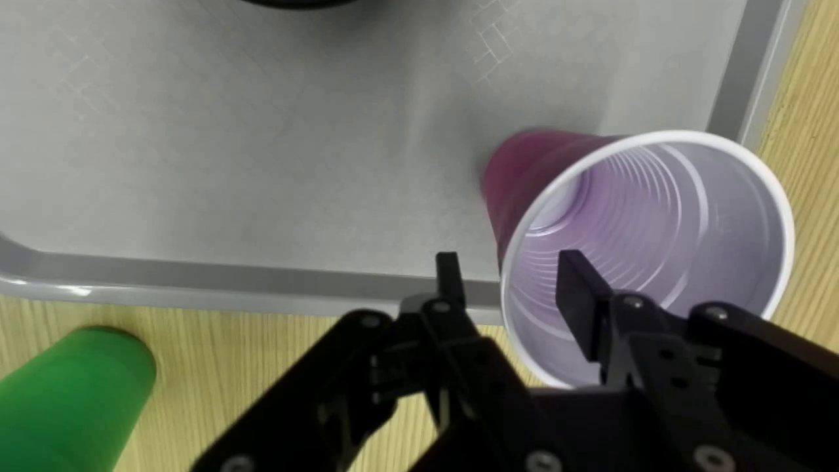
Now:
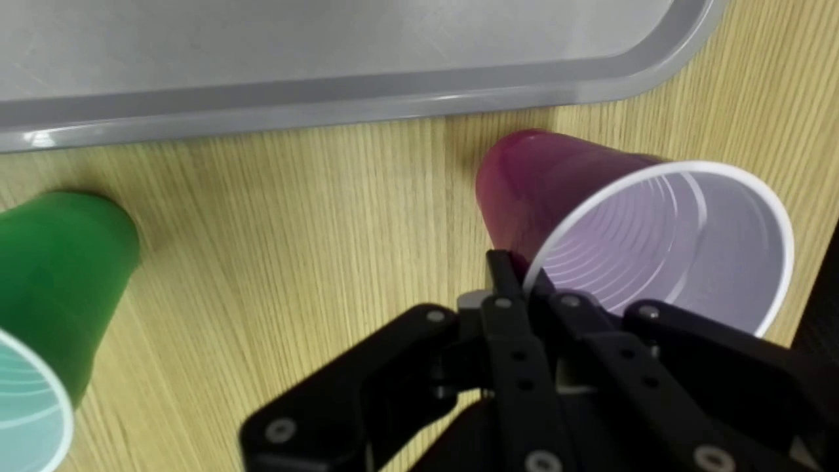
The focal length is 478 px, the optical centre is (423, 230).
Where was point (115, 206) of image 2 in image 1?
[144, 347]
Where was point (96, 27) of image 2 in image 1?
[169, 211]
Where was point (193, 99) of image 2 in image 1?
[234, 277]
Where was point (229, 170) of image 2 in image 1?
[250, 332]
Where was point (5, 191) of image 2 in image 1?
[53, 320]
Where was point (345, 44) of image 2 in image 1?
[374, 251]
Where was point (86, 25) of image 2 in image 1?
[160, 208]
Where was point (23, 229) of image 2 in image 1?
[63, 385]
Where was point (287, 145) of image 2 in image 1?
[306, 319]
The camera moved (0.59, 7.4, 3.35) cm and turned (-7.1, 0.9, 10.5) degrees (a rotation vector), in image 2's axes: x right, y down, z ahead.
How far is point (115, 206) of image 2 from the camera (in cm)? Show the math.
Match in image 1: (144, 347)
Lens distortion: small
With the camera's turn undone = (144, 347) rotated by (7.1, -0.9, -10.5) degrees = (162, 335)
Parallax in y = 335 - 206 = 129 px
Pixels from centre = 335 - 230 = 105 px
Depth = (focal length × move down - pixels from centre × move ahead) / parallax = (478 × 7.4 - 105 × 3.35) / 129 = (3537.2 - 351.75) / 129 = 3185.45 / 129 = 24.7 cm
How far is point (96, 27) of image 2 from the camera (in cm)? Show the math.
Match in image 1: (169, 211)
Lens distortion: small
With the camera's turn undone = (169, 211) rotated by (7.1, -0.9, -10.5) degrees = (153, 199)
Parallax in y = 199 - 27 = 172 px
Pixels from centre = 199 - 230 = -31 px
Depth = (focal length × move down - pixels from centre × move ahead) / parallax = (478 × 7.4 - (-31) × 3.35) / 172 = (3537.2 - (-103.85)) / 172 = 3641.05 / 172 = 21.2 cm
